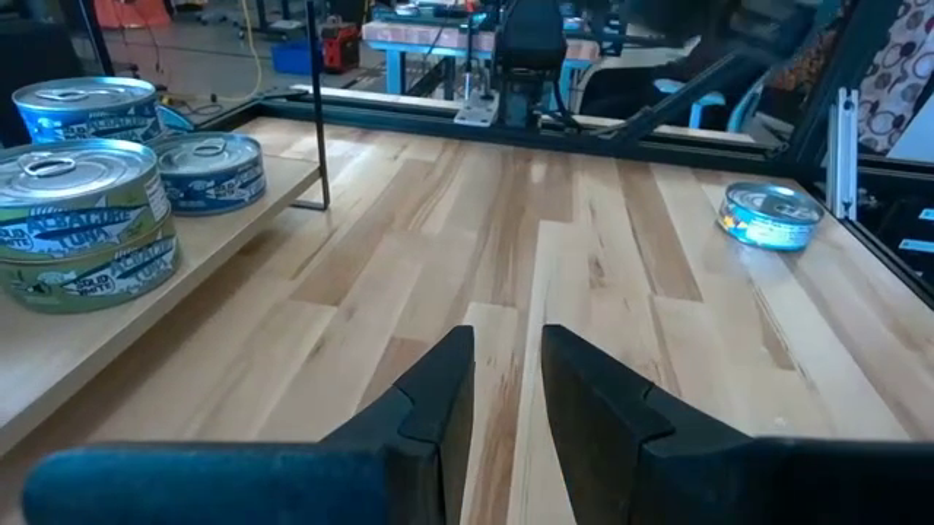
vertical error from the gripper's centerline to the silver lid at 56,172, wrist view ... 1.9 centimetres up
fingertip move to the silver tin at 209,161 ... 20.0 centimetres left, 1.1 centimetres up and 24.9 centimetres forward
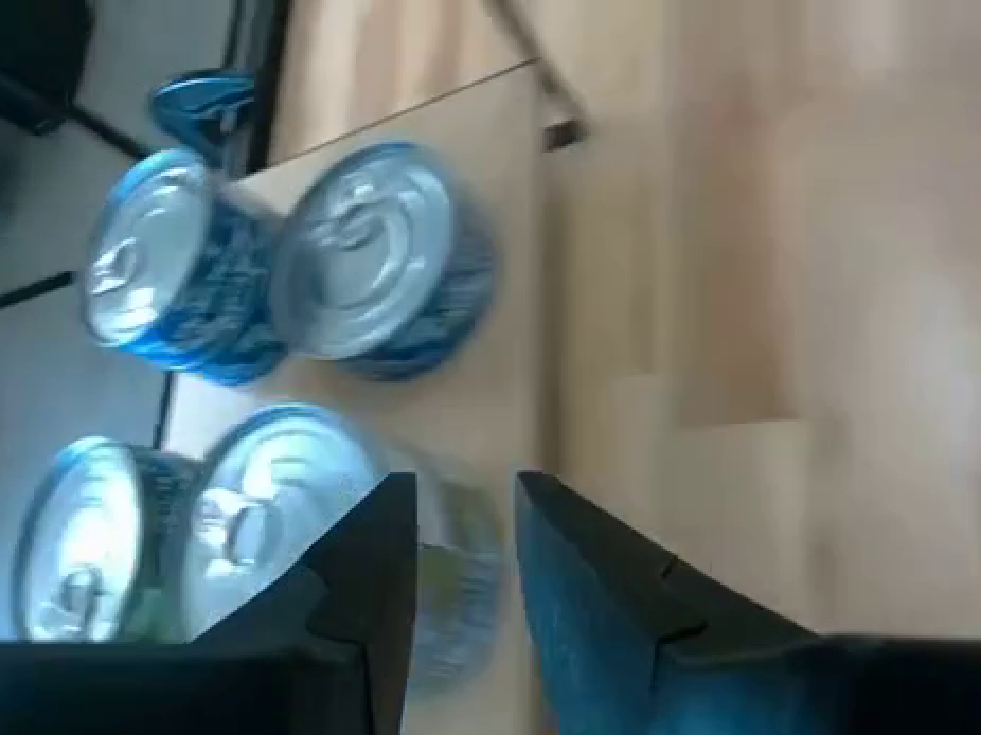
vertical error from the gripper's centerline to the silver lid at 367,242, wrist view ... 2.0 centimetres up
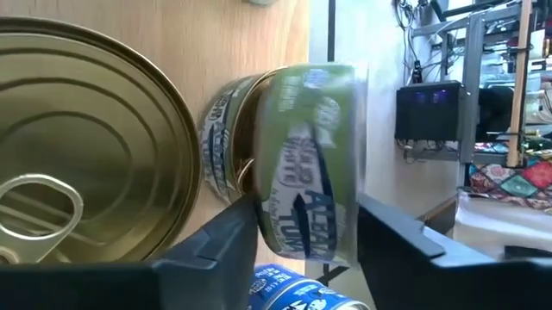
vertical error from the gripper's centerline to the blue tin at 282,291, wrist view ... 6.9 centimetres down
